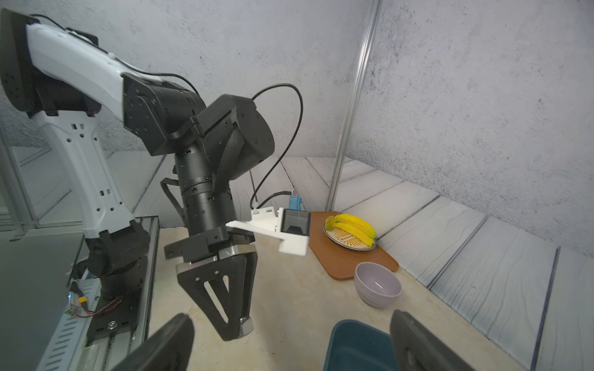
Question: What's the camera-distance offset of pixel <207, 344> beyond pixel <207, 134> (centimeters)? Round it. Answer in JSON.
Answer: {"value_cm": 15}

Question: Is pixel <231, 158> at less than 10 centimetres from the camera? Answer in JSON.
Answer: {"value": false}

Question: Checking: how far is pixel <280, 228> from my camera right now (centimeters)? Round it. Answer in JSON.
Answer: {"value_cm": 22}

Question: Compared with pixel <323, 315>, is pixel <237, 326> closer to the camera? Answer in JSON.
Answer: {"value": true}

Question: how far is it pixel <231, 158> to pixel <323, 315>
[centimeters] Round it. Answer in JSON.
Answer: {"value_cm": 40}

Question: the depth at pixel <340, 274> (centimeters)? Round it. Answer in JSON.
Answer: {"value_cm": 57}

